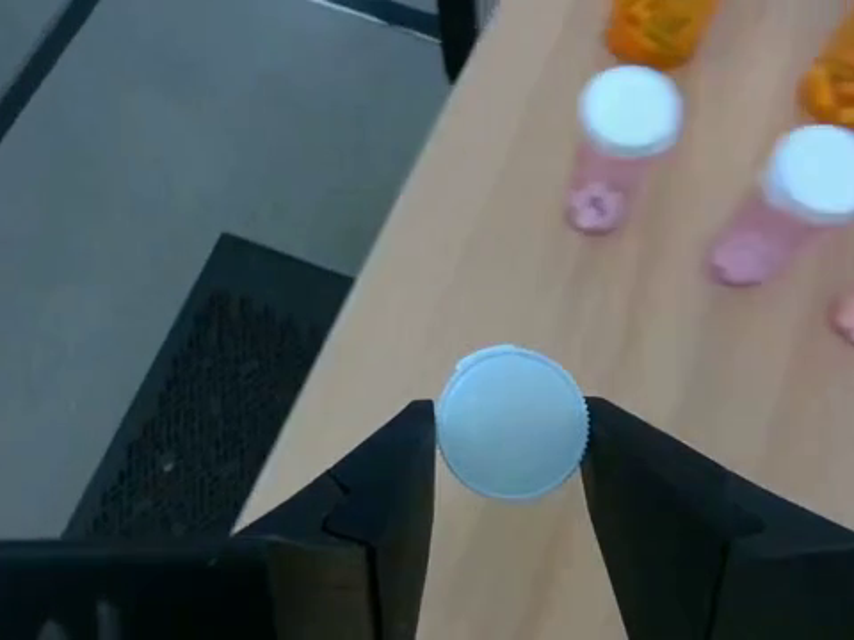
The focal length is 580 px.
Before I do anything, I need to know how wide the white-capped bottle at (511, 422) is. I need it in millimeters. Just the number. 25
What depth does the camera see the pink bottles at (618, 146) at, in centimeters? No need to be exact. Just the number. 16
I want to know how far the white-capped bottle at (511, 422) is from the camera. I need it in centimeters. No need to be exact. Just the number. 10
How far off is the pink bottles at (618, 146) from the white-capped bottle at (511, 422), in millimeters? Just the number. 94
